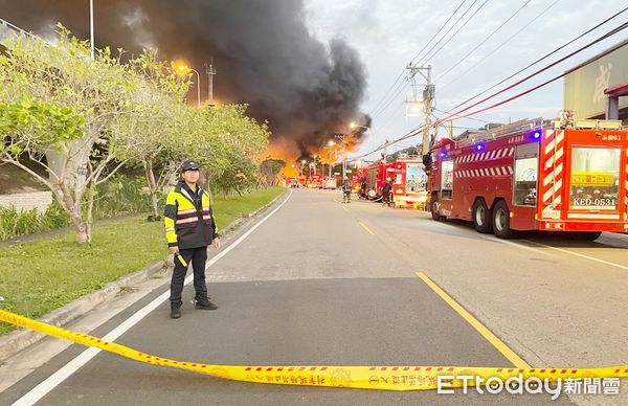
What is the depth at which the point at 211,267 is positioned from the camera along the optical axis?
942 cm

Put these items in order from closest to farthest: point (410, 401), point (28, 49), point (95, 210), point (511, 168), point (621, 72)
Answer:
point (410, 401) < point (28, 49) < point (511, 168) < point (95, 210) < point (621, 72)

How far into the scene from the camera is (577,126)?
12305 millimetres

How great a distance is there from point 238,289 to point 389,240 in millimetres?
6616

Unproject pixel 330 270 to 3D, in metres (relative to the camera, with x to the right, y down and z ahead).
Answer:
(0.29, 1.19, 8.98)

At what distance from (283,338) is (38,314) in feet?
9.44

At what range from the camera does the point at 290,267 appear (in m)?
9.34

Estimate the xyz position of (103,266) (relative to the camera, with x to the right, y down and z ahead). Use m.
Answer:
(-3.60, 1.08, 8.67)

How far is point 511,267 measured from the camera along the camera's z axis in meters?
9.30

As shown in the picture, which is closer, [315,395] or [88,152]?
[315,395]

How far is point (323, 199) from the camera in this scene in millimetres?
41000

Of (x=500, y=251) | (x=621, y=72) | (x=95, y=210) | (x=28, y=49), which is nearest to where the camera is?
(x=28, y=49)

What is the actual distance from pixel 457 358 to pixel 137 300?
14.4ft

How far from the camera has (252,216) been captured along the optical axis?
2247 centimetres

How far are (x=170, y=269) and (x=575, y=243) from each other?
10216 millimetres

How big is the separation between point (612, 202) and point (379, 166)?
2529 cm

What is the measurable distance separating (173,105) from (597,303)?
1082 centimetres

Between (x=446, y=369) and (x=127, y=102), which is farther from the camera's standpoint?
(x=127, y=102)

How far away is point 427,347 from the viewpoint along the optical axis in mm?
4832

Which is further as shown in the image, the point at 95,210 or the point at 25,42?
the point at 95,210

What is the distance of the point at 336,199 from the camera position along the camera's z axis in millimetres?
41531

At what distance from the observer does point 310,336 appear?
5211 millimetres

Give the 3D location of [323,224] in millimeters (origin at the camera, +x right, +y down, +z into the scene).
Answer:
(354, 765, 18125)
